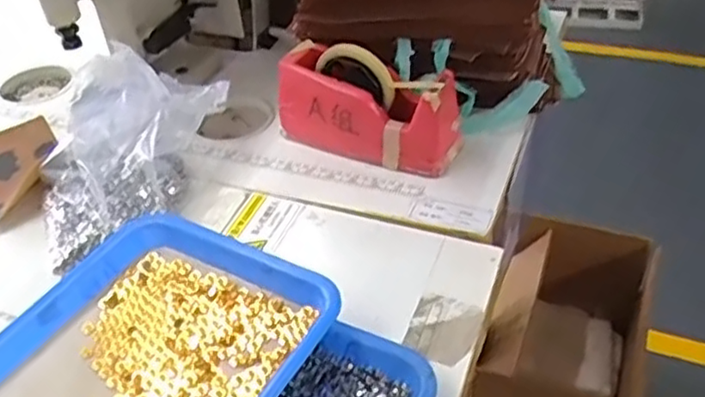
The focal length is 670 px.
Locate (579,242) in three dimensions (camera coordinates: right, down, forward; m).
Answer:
(0.402, 0.079, 1.193)

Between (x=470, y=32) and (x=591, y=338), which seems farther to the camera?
(x=591, y=338)

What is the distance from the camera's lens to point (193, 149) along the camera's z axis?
30.25 inches

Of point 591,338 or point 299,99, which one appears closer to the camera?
point 299,99

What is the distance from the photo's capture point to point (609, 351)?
4.026 ft

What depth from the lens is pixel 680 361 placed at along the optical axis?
131.2cm

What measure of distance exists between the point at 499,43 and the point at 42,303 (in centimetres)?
50.0

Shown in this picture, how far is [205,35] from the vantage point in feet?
3.10

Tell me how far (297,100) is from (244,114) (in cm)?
13.4

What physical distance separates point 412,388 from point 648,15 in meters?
2.53

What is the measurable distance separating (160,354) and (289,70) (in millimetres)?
333

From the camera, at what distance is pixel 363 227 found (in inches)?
26.05

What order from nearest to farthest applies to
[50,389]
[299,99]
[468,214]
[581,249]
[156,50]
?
[50,389], [468,214], [299,99], [156,50], [581,249]

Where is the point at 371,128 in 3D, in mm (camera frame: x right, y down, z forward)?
(20, -73, 699)

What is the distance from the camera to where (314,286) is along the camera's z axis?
0.54m

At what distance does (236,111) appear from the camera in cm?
84.7

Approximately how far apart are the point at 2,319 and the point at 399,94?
1.417 ft

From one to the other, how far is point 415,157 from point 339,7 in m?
0.19

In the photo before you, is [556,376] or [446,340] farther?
[556,376]

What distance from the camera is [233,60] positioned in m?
0.91

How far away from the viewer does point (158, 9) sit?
2.777 ft

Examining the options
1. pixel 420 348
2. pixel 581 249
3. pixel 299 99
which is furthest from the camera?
pixel 581 249

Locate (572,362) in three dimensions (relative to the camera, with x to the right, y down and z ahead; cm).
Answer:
(39.4, 29.4, 120.6)
